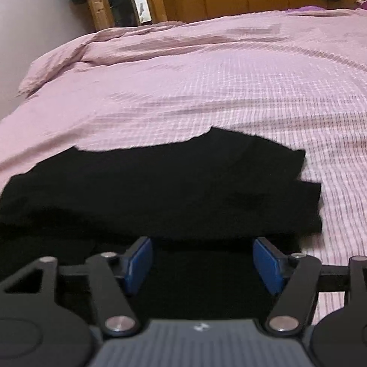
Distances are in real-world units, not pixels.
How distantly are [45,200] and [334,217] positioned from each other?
0.372 meters

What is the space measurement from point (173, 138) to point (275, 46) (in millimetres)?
494

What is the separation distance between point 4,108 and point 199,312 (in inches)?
87.16

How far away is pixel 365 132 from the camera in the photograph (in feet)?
1.132

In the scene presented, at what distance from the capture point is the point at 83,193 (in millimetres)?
395

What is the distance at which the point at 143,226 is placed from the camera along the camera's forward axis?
313mm

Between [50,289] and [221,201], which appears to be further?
[221,201]

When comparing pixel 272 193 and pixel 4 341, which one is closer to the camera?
pixel 4 341

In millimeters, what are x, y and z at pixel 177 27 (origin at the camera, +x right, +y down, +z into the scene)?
(-33, -633, 1012)

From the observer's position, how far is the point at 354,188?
28.6 centimetres

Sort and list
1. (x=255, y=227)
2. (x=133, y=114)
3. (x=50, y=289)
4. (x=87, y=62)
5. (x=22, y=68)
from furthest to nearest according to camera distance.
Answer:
(x=22, y=68) > (x=87, y=62) > (x=133, y=114) > (x=255, y=227) > (x=50, y=289)

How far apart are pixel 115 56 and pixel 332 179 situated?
921mm

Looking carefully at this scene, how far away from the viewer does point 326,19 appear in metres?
0.898

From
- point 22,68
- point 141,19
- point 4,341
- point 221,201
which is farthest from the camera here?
point 141,19

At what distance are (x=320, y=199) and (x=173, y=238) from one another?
17.1 centimetres

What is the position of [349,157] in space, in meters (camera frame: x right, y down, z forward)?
(0.222, -0.034, 0.327)

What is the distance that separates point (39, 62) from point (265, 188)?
1.187m

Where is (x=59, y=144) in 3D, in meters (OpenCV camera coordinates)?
(-0.259, -0.078, 0.540)

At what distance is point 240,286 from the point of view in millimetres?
238

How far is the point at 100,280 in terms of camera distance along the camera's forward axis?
0.258 feet

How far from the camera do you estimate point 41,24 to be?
82.33 inches

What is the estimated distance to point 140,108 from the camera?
1.812ft

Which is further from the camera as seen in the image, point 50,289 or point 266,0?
point 266,0
